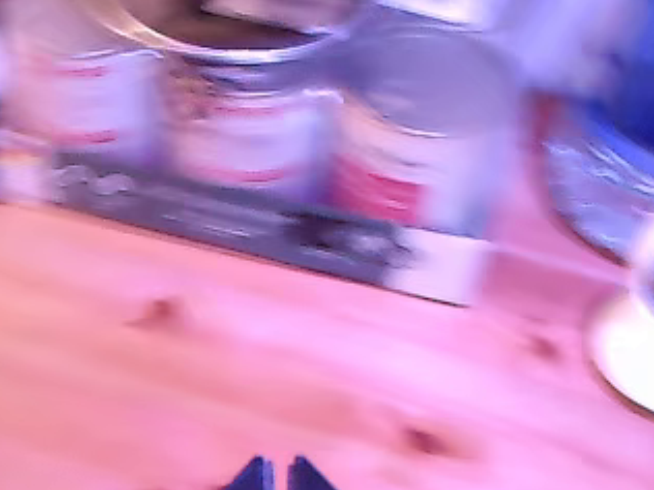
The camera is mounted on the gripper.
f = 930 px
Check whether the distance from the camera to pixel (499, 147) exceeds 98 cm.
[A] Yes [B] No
B
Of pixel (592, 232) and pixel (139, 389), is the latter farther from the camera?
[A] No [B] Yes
A
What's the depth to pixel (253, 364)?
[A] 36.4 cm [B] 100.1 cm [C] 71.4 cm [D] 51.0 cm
D
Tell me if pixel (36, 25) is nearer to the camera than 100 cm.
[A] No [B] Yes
B
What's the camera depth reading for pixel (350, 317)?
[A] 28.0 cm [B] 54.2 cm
B
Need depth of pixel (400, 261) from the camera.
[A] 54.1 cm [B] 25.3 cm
A
